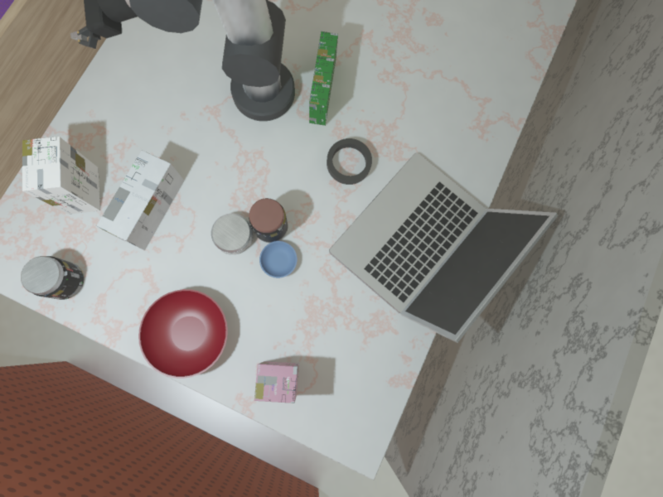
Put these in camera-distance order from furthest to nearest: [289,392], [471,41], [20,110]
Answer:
[471,41]
[20,110]
[289,392]

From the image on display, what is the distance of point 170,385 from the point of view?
5.419 feet

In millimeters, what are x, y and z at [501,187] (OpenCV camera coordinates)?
(529, -189, 1442)

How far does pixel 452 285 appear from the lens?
3.024 feet

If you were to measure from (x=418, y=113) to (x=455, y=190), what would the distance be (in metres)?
0.20

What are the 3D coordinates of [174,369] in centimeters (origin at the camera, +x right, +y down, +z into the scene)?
(-31.3, 24.2, 92.5)

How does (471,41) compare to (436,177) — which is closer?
(436,177)

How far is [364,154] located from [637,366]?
680 millimetres

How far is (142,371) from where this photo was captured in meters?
1.66

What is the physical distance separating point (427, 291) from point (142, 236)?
597mm

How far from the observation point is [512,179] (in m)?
1.36

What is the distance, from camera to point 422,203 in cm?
102.6

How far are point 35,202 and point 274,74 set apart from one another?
592 mm

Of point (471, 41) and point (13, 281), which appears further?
point (471, 41)

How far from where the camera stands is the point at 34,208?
1.00 m

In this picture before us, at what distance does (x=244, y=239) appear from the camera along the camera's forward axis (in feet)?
3.19

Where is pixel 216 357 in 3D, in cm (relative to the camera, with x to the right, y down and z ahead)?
(-22.8, 21.6, 92.1)

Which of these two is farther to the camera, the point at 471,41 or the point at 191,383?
the point at 471,41

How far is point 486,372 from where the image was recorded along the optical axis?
2.915ft

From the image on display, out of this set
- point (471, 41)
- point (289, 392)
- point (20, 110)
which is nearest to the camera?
point (289, 392)

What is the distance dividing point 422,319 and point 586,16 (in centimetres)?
114.1

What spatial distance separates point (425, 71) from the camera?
110.3 centimetres

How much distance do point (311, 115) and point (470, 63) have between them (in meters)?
0.41
